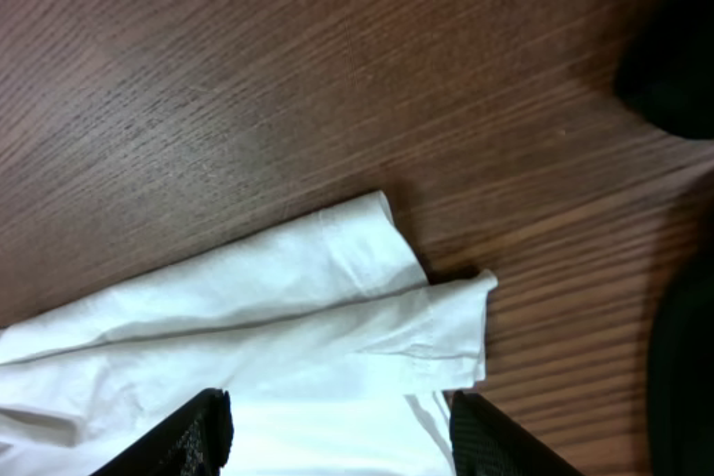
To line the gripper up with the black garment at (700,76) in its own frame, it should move 9.1 cm to the right and 6.4 cm up.
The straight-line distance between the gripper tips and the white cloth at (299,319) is 10.2 cm.
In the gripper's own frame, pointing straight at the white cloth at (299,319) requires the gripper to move down.
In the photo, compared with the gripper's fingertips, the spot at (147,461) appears lower.
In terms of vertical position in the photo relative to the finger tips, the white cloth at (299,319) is further up.
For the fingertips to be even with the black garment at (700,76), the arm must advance 4.9 cm.
